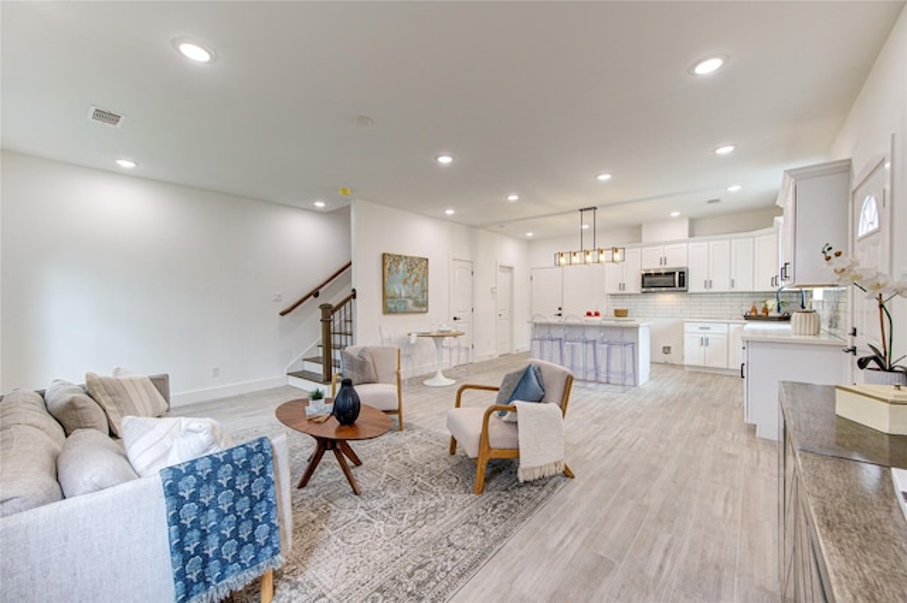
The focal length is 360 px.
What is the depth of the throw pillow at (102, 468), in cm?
136.3
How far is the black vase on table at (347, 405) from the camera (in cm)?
247.1
